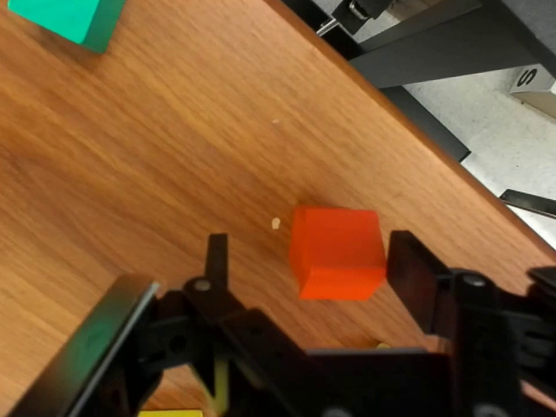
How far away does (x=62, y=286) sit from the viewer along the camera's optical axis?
204 millimetres

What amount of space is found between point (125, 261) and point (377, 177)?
129 mm

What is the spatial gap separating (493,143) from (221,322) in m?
1.04

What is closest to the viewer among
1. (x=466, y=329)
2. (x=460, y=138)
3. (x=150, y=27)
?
(x=466, y=329)

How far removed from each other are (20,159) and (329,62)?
0.15 metres

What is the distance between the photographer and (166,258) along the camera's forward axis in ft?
0.68

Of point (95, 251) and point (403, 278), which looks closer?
point (403, 278)

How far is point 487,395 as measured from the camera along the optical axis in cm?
7.7

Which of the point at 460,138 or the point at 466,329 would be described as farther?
the point at 460,138

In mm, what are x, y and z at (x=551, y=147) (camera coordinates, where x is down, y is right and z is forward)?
(-138, 612, 1014)

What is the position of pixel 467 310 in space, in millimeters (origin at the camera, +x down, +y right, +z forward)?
(25, 45, 106)

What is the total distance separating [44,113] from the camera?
18.6 centimetres

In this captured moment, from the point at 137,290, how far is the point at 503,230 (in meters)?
0.18

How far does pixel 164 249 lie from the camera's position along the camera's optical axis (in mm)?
205

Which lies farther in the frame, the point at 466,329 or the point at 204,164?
the point at 204,164

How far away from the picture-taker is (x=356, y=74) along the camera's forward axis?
20.0cm

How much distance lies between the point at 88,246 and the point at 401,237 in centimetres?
14.4

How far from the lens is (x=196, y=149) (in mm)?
196

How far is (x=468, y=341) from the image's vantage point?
3.73 inches

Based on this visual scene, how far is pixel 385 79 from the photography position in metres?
0.75

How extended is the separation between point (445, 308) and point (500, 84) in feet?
3.29

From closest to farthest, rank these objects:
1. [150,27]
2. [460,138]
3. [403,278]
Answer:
[403,278]
[150,27]
[460,138]

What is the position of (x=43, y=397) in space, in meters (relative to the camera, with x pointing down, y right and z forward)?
(0.036, -0.045, 0.077)
